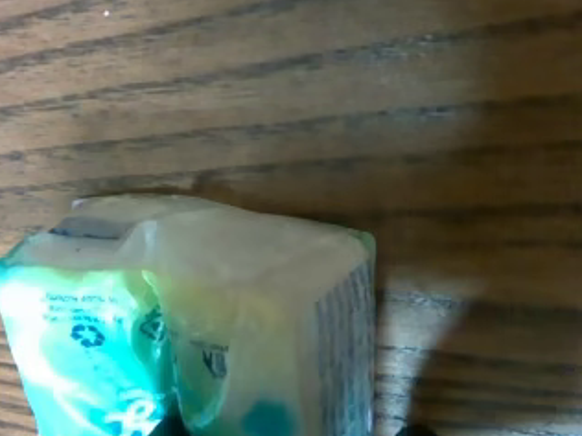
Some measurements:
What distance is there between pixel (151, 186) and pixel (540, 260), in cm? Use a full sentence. A string stretched from pixel (151, 186) to pixel (540, 260) would measure 5.9 cm.
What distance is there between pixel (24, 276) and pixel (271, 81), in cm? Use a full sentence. A string stretched from pixel (24, 276) to pixel (271, 81) would measure 4.2 cm.
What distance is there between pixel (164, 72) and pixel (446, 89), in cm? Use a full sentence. A string stretched from pixel (164, 72) to pixel (446, 89) would measure 4.0 cm.
